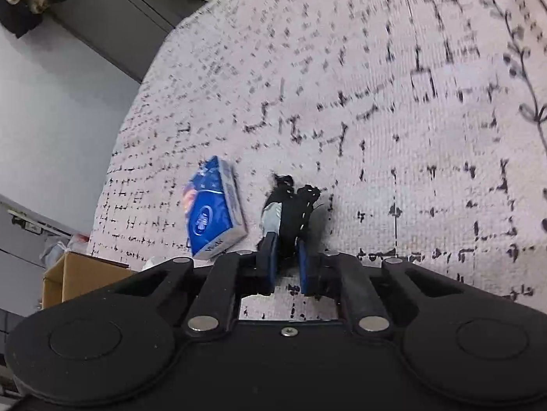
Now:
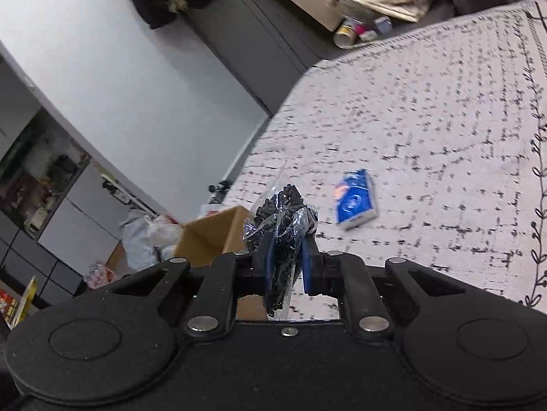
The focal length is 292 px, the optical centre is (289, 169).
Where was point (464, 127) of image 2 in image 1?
[368, 52]
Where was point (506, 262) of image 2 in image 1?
hidden
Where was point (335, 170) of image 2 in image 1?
[187, 162]
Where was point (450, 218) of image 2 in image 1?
[374, 237]
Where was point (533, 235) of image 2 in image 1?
out of view
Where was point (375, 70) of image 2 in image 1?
[238, 10]
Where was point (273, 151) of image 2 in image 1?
[130, 146]
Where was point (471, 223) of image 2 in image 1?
[421, 243]
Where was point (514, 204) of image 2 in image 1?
[502, 187]
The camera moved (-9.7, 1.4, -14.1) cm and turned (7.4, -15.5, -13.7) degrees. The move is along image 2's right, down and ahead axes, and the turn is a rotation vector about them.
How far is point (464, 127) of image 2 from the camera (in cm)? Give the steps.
Match in image 1: (368, 52)
Lens distortion: too large to triangulate
Estimated depth ≈ 32.2 cm
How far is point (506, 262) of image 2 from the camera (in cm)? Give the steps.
Match in image 1: hidden, so can't triangulate
Estimated depth ≈ 19.5 cm
